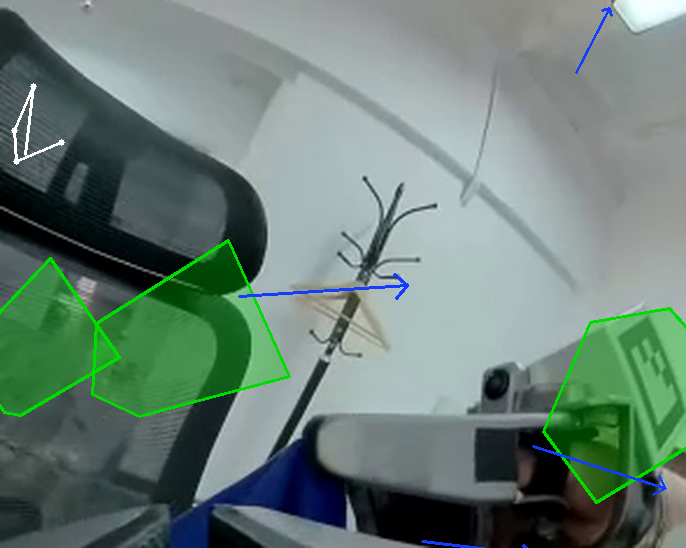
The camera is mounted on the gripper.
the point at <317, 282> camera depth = 161 cm
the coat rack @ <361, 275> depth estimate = 146 cm
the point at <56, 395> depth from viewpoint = 23 cm
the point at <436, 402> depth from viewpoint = 195 cm
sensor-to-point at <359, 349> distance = 149 cm
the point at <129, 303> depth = 30 cm
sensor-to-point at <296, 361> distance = 157 cm
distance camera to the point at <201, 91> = 265 cm
